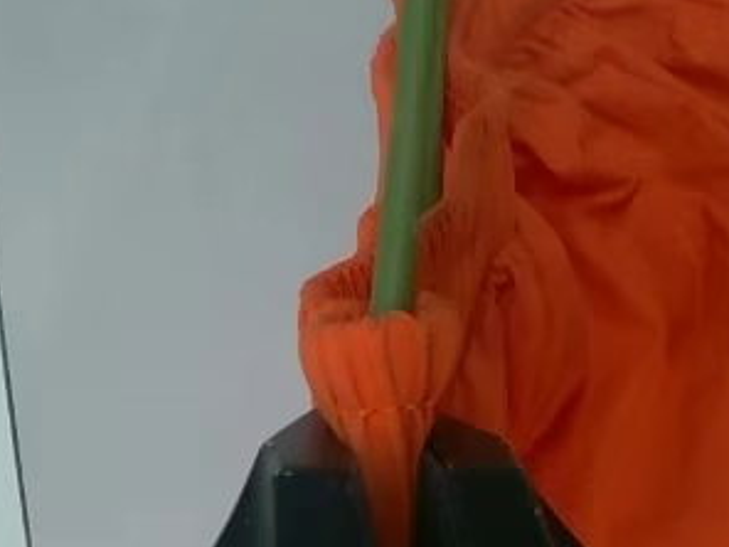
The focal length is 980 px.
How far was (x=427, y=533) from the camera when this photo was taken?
74mm

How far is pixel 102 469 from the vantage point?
0.299 meters

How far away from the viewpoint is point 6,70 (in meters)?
0.380

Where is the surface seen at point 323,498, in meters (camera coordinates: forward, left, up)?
(0.071, 0.003, -0.017)

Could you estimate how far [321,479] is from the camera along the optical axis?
0.238 feet

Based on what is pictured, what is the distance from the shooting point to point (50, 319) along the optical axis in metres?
0.328

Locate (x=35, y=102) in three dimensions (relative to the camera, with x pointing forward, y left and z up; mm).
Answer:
(368, 125, 65)

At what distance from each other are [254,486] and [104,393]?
0.248m

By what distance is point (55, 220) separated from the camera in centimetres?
34.3

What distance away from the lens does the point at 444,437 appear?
8.0 cm

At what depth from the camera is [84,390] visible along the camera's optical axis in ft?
1.025
